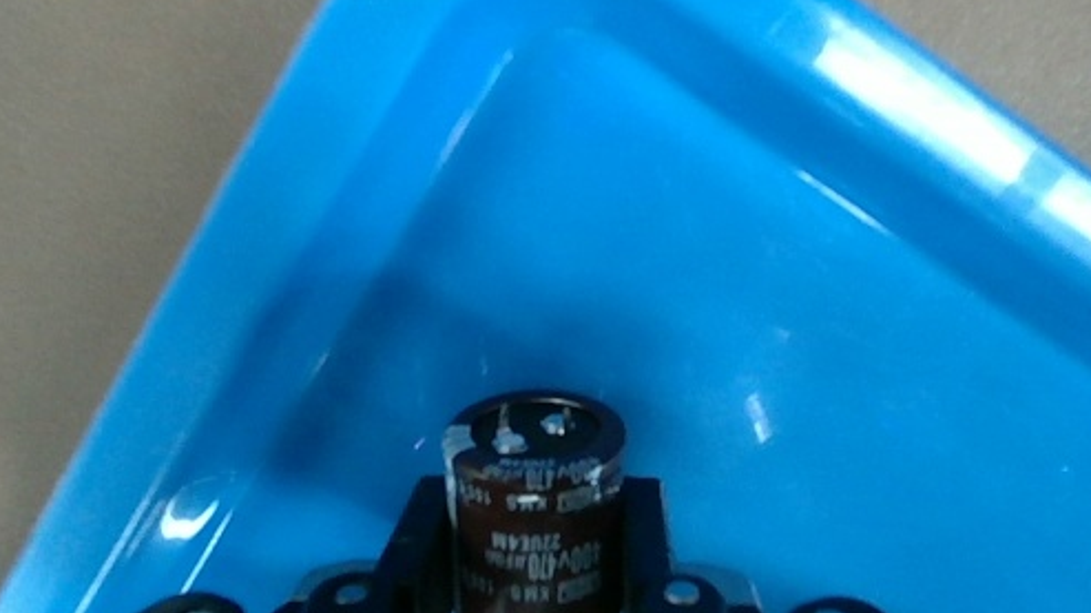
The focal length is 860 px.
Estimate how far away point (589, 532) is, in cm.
13.3
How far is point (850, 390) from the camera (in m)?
0.159
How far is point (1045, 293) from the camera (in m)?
0.138
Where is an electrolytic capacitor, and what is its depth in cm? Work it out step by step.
Pixel: (534, 543)
Edges: (453, 555), (621, 553)
Apparent size = √((621 - 453)² + (555 - 553)²) = 168 px
Real size ≈ 2.7 cm
Depth = focal length · real size / apparent size = 860 · 2.7 / 168 = 13.8 cm
